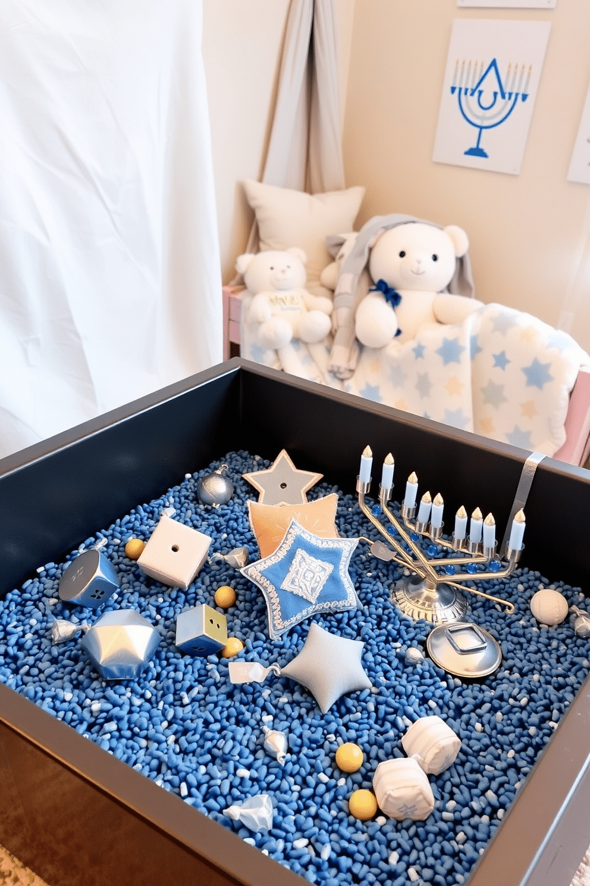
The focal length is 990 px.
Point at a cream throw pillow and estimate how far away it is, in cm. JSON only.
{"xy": [303, 221], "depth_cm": 283.2}
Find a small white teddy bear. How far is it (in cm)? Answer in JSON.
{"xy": [411, 283], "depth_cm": 262.4}
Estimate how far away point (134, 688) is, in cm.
159.4
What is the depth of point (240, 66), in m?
2.66
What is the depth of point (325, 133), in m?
2.93
